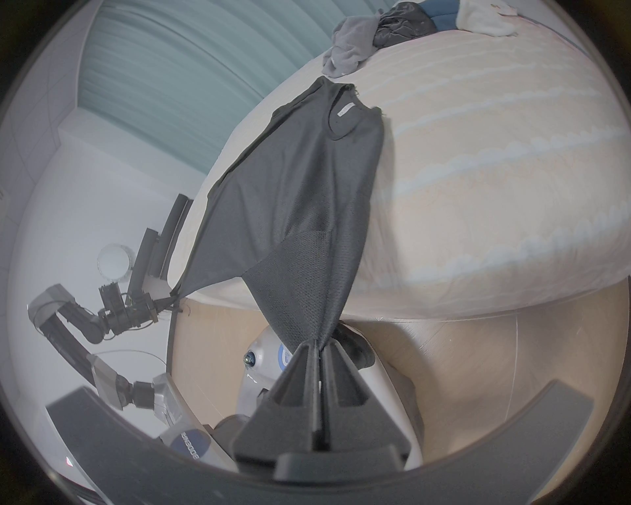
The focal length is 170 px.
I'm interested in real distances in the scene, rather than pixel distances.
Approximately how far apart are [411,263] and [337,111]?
25.7cm

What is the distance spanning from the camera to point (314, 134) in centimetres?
23.2

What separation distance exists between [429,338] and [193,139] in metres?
2.93

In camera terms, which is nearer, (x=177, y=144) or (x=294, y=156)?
(x=294, y=156)

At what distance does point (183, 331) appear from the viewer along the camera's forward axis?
5.255ft

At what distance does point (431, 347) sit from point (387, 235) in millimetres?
433

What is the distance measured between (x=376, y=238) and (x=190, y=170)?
299.7 centimetres

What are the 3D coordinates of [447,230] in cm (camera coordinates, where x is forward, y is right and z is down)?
(10.2, 9.4, -1.6)

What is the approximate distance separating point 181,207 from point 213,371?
2.09m

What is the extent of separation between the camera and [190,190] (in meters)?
2.08

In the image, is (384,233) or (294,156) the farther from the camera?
(294,156)

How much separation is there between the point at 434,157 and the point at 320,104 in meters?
0.28

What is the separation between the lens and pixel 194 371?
3.848 ft

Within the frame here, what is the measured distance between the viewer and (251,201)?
10.92 inches

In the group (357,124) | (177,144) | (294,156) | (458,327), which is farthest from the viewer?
(177,144)

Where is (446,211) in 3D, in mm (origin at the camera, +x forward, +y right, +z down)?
(103, 95, -30)

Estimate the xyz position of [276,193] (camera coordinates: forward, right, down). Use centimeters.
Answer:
(23.4, -5.5, -8.5)

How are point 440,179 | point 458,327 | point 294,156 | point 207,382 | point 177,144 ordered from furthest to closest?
point 177,144
point 207,382
point 458,327
point 294,156
point 440,179

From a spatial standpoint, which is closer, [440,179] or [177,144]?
[440,179]

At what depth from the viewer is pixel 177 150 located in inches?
72.65

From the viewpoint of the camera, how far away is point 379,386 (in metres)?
0.24

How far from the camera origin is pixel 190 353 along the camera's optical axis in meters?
1.32

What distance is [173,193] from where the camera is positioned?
1.90 metres
